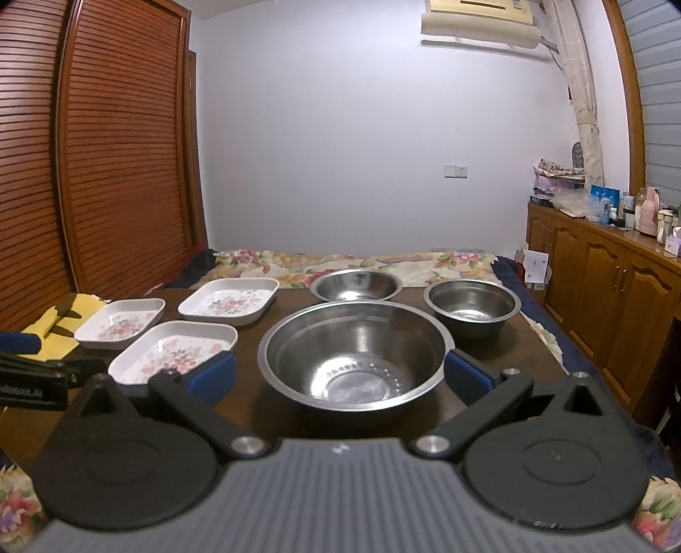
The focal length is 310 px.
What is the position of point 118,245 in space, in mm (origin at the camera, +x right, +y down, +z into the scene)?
(-817, -123, 932)

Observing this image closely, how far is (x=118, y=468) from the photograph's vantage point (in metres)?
0.04

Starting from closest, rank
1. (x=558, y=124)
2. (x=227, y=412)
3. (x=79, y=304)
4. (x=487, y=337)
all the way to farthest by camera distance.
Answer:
(x=227, y=412)
(x=487, y=337)
(x=79, y=304)
(x=558, y=124)

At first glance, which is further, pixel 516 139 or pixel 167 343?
pixel 516 139

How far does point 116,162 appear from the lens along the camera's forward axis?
2.851 feet

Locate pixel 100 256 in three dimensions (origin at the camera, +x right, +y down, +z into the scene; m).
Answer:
(-0.831, -0.078, 0.842)

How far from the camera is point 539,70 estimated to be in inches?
64.54

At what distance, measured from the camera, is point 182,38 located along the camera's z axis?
1.05 m

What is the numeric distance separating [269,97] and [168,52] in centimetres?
107.6

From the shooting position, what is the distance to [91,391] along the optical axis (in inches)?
2.46

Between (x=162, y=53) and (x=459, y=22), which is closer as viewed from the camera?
(x=162, y=53)

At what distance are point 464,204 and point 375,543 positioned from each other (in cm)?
231.4

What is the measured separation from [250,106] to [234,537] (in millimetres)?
2499

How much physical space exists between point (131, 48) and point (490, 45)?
7.461 ft

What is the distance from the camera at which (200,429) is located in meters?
0.06

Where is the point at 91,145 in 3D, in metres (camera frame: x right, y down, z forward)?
(-0.844, -0.448, 0.728)

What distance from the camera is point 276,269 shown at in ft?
4.81

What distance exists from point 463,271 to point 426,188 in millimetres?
977

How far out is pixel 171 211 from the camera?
125.8cm

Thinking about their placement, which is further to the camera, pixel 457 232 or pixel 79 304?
pixel 457 232

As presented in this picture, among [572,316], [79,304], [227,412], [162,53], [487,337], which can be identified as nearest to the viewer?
[227,412]

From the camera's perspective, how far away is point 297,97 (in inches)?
77.90

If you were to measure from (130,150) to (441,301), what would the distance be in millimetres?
1203
